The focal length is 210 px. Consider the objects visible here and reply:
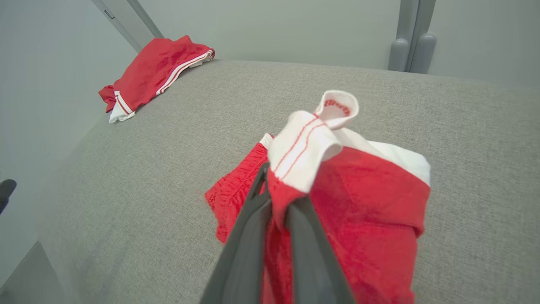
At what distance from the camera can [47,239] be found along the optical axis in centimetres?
33.8

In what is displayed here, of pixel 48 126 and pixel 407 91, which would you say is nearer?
pixel 407 91

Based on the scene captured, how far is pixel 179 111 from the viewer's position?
14.55 inches

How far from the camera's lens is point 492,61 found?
0.442 metres

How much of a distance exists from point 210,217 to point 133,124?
0.955ft

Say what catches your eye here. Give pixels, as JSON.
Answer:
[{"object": "cloth", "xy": [371, 198]}]

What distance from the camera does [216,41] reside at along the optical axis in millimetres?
790

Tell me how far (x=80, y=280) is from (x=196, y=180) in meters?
0.216

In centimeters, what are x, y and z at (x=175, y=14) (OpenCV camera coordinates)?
(-35.6, -51.8, 77.0)

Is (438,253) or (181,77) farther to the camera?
(181,77)

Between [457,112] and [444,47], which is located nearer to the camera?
[457,112]

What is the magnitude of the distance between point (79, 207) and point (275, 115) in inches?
14.25

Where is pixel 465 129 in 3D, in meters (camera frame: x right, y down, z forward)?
(0.201, -0.021, 0.204)

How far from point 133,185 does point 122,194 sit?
0.87 inches

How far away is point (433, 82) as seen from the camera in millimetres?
263

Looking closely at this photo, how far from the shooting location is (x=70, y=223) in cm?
32.6

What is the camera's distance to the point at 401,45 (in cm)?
48.6

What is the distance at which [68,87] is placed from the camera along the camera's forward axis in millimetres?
723
